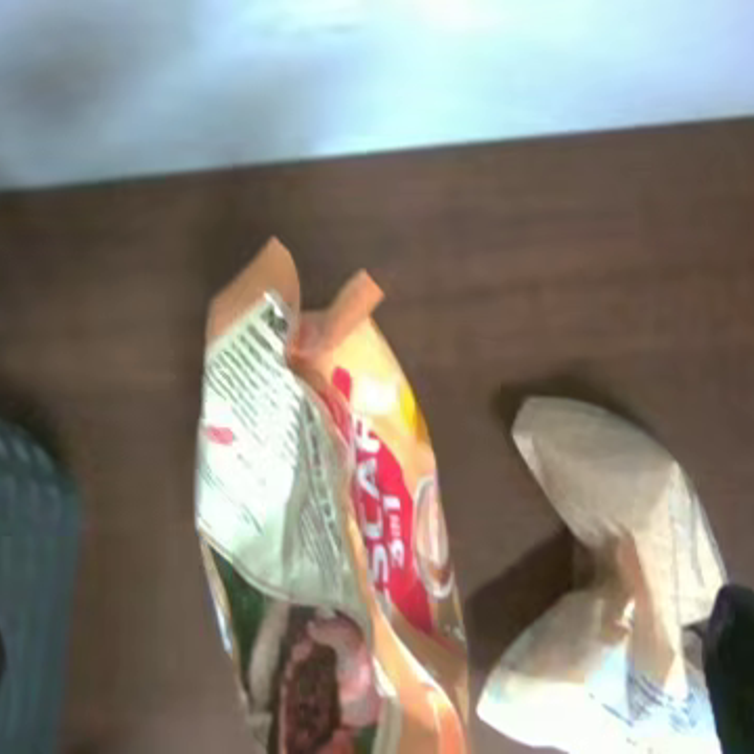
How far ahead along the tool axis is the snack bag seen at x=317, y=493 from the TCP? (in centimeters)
13.3 cm
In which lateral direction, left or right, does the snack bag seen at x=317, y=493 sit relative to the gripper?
left
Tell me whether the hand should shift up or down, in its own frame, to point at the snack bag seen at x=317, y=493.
down
